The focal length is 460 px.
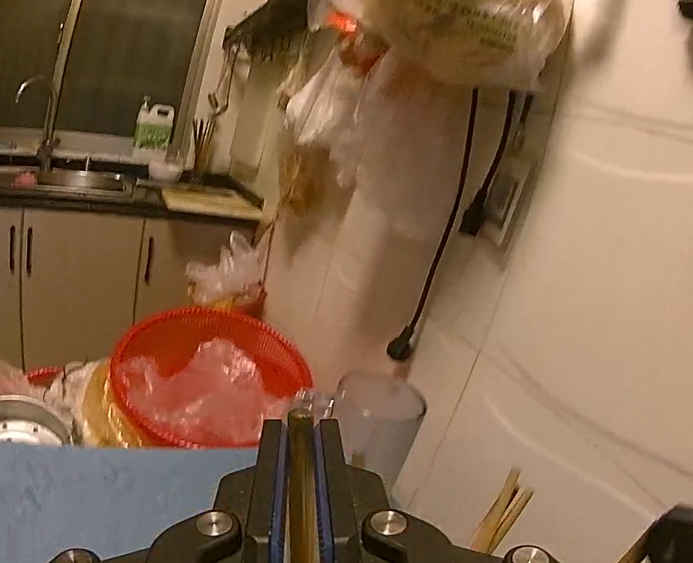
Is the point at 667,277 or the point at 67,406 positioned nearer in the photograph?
the point at 667,277

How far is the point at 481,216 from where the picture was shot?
531 mm

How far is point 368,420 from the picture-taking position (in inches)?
13.46

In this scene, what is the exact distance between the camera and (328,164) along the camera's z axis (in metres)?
0.900

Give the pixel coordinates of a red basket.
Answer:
(209, 377)

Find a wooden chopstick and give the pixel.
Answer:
(303, 533)

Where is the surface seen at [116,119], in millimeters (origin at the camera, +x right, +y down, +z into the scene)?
(-900, -671, 1586)

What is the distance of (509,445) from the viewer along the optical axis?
46.4 cm

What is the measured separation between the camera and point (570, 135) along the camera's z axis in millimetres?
431

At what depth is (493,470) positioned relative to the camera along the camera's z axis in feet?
1.565

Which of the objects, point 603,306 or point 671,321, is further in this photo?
point 603,306

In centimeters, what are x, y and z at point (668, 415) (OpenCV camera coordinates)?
(28.1, 10.7, 30.9)

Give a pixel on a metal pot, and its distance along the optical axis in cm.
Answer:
(8, 425), 60.6 cm

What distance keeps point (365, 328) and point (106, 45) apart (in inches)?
62.17

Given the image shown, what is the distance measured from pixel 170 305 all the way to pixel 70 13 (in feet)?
4.153

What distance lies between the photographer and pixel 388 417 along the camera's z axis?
0.345 metres

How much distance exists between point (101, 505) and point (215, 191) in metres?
1.280

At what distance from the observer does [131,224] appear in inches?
46.12

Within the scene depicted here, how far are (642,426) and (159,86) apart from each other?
6.177 feet

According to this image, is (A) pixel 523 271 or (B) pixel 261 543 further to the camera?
(A) pixel 523 271
